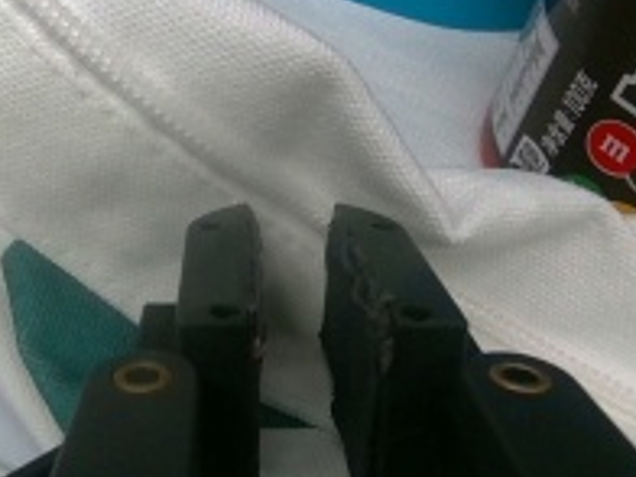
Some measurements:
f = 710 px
Question: Tell me the distance from the viewpoint to the spot located at (x=183, y=92). Give it in centimeters. Answer in JSON.
Answer: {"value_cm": 9.0}

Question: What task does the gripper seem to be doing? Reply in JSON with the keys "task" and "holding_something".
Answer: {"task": "reaching toward white fabric, possibly to grasp it", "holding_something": false}

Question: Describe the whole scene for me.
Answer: A dark gripper with two open jaws is positioned over rumpled white fabric that has a visible seam and a green patch. At the upper right is part of a dark package with a red round logo and white printed text, and something blue shows at the top edge.

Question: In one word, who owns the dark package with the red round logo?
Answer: Unknown

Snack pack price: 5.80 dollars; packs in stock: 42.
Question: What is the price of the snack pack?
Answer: The snack pack costs 5.80 dollars.

